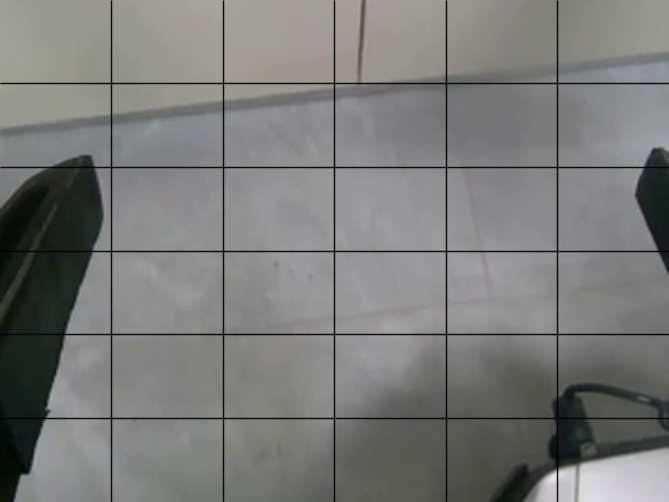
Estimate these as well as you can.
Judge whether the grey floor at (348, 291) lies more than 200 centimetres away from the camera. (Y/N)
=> N
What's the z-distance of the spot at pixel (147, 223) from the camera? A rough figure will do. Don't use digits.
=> Eighty-four centimetres
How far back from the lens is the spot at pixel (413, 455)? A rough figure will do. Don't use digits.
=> Seventy-six centimetres
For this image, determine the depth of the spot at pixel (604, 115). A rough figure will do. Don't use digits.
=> Eighty-eight centimetres
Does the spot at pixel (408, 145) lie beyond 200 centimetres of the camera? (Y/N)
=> N
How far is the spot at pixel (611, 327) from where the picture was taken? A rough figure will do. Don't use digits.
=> Eighty-one centimetres
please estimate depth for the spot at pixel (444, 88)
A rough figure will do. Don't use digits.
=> Eighty-nine centimetres
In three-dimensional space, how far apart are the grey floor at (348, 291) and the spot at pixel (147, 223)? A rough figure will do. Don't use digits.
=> Twenty-four centimetres
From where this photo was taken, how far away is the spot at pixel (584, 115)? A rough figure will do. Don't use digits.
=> Eighty-eight centimetres
